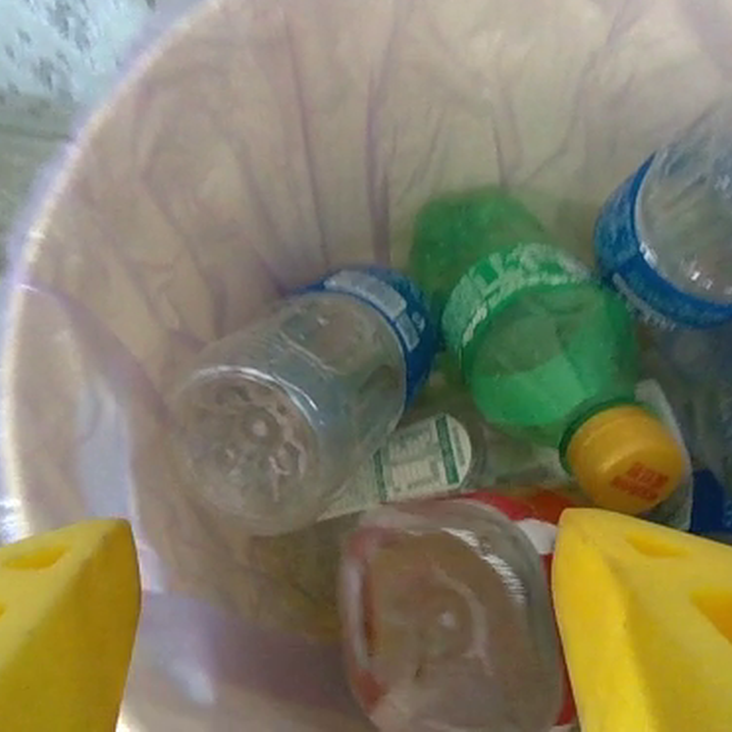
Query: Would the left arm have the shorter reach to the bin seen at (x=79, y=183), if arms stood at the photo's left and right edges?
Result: yes
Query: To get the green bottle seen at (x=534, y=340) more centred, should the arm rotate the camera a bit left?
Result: no
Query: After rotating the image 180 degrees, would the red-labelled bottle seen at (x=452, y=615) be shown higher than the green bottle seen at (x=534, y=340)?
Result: yes
